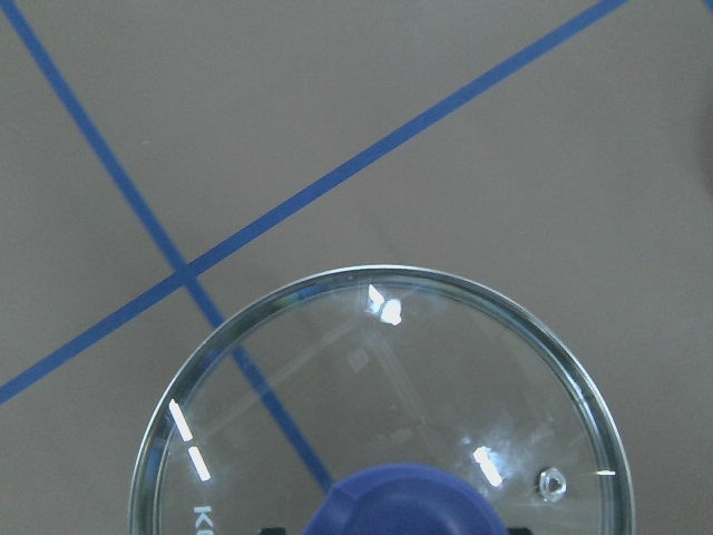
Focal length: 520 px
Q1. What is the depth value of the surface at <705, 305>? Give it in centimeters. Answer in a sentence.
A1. The surface at <705, 305> appears at a camera distance of 33.9 cm.

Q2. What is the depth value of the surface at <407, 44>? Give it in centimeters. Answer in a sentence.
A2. The surface at <407, 44> appears at a camera distance of 34.7 cm.

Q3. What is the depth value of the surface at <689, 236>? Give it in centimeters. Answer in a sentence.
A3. The surface at <689, 236> appears at a camera distance of 34.1 cm.

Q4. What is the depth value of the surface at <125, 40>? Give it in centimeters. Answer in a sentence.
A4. The surface at <125, 40> appears at a camera distance of 34.7 cm.

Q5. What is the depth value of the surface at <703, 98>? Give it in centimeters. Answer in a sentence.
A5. The surface at <703, 98> appears at a camera distance of 34.5 cm.

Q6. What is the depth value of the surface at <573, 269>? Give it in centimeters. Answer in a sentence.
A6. The surface at <573, 269> appears at a camera distance of 34.1 cm.

